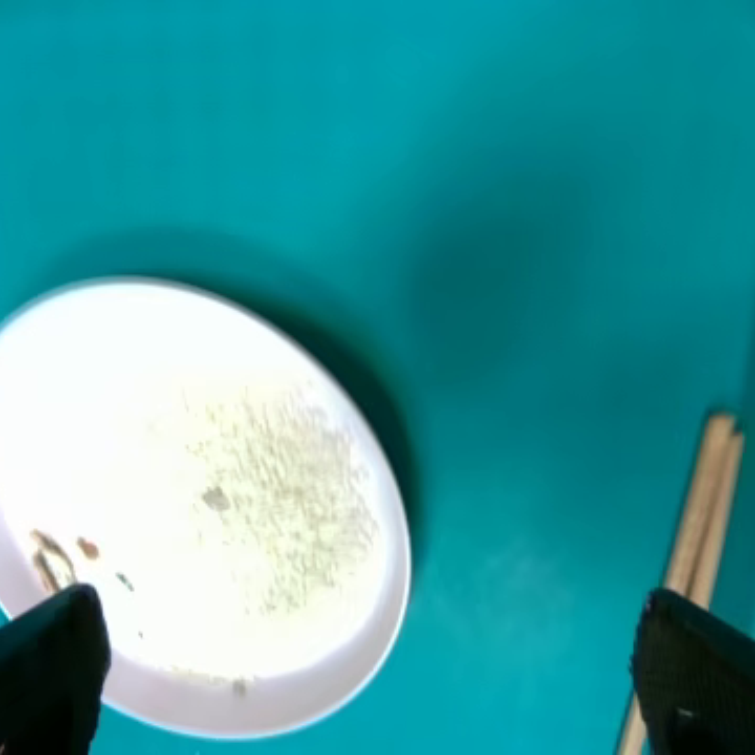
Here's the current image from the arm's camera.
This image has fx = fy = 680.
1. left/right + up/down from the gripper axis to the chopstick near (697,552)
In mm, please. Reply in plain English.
The alignment correction needed for the chopstick near (697,552) in the gripper frame is 110 mm to the right and 77 mm down.
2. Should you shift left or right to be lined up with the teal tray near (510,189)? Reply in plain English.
Compared with the jaws, the teal tray is off to the right.
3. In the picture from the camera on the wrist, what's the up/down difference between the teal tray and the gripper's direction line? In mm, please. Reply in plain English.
Viewed through the wrist-mounted camera, the teal tray is displaced vertically from the gripper's boresight by 36 mm up.
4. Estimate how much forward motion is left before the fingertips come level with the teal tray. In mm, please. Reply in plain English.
The teal tray lies ahead of the gripper tips, along the gripper axis, by 144 mm.
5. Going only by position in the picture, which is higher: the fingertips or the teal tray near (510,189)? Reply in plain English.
In the picture, the teal tray near (510,189) appears higher than the fingertips.
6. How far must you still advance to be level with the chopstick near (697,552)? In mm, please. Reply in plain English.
The fingertips would draw even with the chopstick near (697,552) after a forward move of 110 mm.
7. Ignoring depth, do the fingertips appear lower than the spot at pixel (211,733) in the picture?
No.
